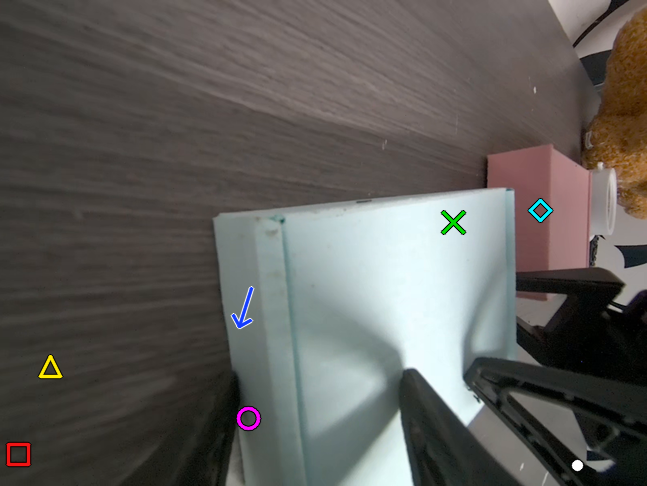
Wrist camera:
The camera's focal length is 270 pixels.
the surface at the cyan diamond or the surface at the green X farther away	The surface at the cyan diamond
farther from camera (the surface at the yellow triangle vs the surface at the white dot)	The surface at the white dot
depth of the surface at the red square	6.7 cm
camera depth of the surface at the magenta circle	8.8 cm
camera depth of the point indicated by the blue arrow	8.5 cm
